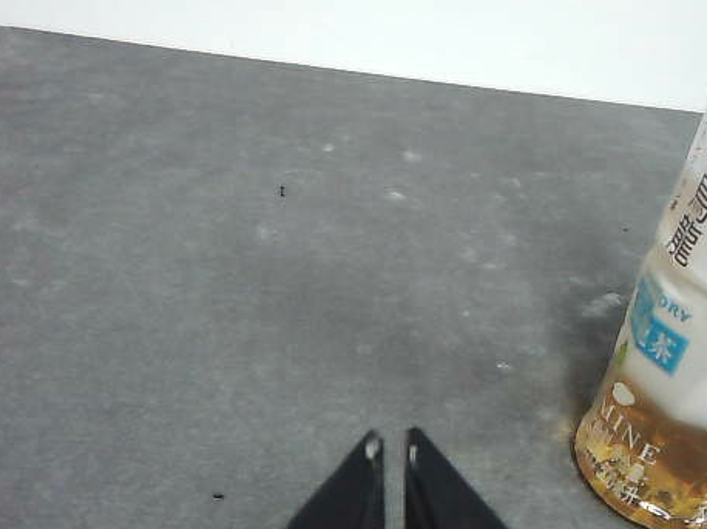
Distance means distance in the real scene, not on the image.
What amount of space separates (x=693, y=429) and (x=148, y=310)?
0.242 metres

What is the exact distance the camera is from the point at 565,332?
1.190ft

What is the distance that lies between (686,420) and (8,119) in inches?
18.79

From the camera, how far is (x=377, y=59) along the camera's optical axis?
0.692 metres

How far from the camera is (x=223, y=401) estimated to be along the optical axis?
0.296m

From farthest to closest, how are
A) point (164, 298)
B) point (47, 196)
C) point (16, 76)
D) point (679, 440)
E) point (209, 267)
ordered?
point (16, 76) → point (47, 196) → point (209, 267) → point (164, 298) → point (679, 440)

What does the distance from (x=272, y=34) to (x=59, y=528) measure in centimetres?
54.1

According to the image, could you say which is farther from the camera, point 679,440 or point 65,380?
point 65,380

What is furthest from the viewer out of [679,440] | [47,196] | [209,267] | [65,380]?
[47,196]

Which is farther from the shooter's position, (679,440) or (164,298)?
(164,298)

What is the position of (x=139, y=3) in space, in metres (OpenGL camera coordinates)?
(-0.197, 0.241, -0.673)

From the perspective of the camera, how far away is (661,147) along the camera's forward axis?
0.621m

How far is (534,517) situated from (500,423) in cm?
5.0

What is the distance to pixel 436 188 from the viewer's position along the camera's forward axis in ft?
1.621

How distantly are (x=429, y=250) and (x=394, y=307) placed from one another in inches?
2.65

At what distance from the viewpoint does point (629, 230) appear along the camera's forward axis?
0.473 metres

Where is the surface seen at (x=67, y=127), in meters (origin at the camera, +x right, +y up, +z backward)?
(-0.200, 0.096, -0.509)

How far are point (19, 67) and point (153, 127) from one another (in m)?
0.160

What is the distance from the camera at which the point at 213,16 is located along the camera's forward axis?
2.218ft

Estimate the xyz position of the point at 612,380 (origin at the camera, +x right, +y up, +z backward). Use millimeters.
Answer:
(95, -43, -252)

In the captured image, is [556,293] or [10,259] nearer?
[10,259]

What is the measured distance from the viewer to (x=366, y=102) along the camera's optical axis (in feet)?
2.077

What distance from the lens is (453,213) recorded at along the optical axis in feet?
1.529
